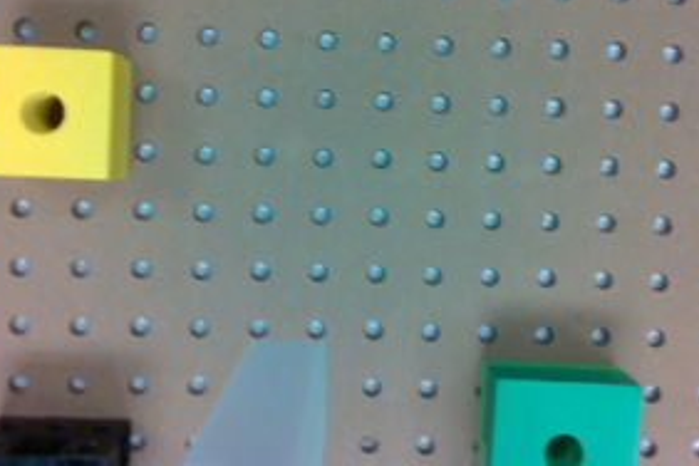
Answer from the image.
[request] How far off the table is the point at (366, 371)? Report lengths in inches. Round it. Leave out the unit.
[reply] 0
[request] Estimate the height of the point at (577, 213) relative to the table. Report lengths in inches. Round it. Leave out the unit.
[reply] 0
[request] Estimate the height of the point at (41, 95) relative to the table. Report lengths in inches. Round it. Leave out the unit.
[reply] 1
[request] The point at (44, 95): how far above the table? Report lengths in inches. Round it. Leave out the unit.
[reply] 1
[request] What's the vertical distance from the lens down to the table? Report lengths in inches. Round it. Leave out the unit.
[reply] 13
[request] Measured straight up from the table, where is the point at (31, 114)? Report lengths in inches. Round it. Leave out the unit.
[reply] 1
